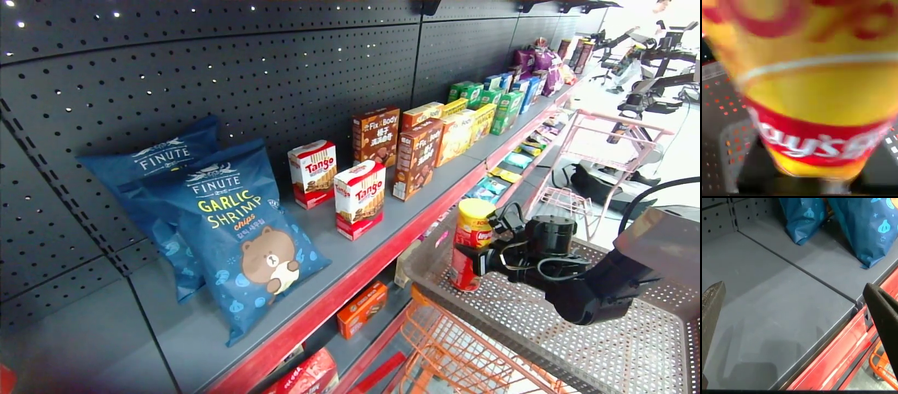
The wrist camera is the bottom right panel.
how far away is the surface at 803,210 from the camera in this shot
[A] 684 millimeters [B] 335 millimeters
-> [B]
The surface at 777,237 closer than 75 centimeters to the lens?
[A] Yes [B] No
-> [A]
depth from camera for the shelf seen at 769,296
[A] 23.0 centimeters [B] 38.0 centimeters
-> [A]
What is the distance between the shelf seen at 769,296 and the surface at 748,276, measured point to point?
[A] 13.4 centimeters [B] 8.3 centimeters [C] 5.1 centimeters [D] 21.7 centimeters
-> [C]
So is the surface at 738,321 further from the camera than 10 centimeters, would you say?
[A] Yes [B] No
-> [A]
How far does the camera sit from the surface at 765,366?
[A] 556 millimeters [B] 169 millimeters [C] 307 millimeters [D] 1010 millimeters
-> [B]
